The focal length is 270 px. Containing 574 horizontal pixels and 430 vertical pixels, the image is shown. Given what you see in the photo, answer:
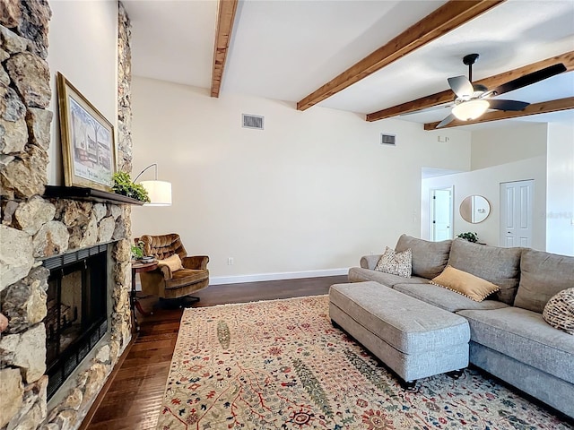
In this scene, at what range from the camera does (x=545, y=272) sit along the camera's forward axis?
2.21m

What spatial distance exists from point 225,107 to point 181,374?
395cm

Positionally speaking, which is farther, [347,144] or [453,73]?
[347,144]

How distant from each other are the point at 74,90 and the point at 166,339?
2.22 meters

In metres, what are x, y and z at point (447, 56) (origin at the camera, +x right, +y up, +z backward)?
(1.97, 1.95, -3.33)

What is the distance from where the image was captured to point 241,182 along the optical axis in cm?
470

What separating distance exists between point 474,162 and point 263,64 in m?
5.81

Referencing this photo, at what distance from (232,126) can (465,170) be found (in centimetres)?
576

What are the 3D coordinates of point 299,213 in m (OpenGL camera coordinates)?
(0.23, 0.03, -5.11)

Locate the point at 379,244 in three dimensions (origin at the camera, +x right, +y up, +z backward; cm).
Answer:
(200, -63, -582)

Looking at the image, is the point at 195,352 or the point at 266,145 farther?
the point at 266,145

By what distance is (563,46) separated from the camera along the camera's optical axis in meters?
3.04

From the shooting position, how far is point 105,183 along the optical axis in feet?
6.72

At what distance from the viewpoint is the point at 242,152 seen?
470 centimetres

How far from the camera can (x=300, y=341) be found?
8.45 feet

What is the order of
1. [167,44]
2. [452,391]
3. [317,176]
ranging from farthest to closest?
[317,176]
[167,44]
[452,391]

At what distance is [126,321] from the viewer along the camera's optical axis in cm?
251

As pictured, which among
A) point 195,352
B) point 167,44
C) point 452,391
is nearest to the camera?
point 452,391

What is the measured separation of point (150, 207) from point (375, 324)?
11.9ft

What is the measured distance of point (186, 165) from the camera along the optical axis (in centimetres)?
437

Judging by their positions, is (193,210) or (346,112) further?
(346,112)

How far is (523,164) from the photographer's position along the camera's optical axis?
18.9 feet

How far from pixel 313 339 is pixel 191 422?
1.32 m
